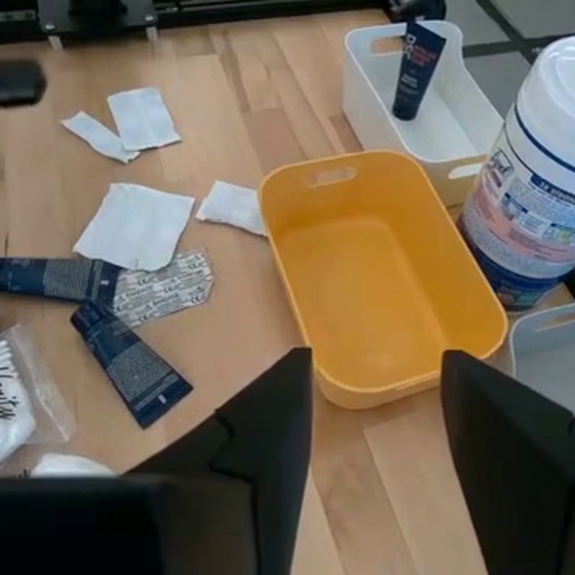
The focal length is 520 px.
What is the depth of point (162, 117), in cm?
54.9
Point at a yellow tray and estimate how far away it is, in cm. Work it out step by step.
Location: (369, 288)
Edge pixels: (289, 301), (462, 239)
Apparent span = sqrt((462 - 289)^2 + (301 - 239)^2) = 184 px
Physical span: about 15.5 cm
Distance = focal length * physical span / apparent span = 520 * 15.5 / 184 = 43.8 cm
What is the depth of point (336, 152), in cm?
55.4
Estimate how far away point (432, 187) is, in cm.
43.1
